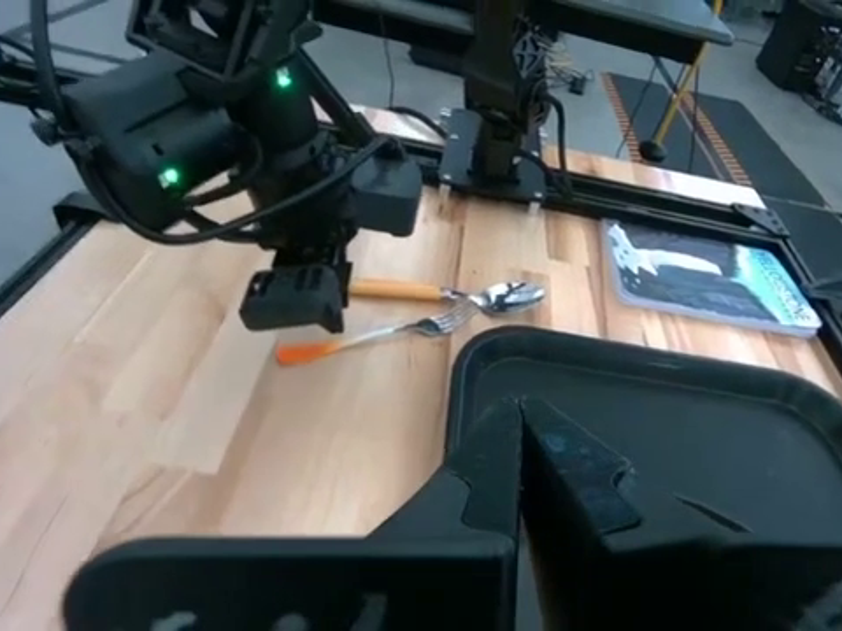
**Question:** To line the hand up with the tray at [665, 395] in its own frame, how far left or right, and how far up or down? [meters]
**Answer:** Right by 0.166 m, down by 0.187 m.

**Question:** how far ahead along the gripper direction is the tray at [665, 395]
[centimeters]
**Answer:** 35.6 cm.

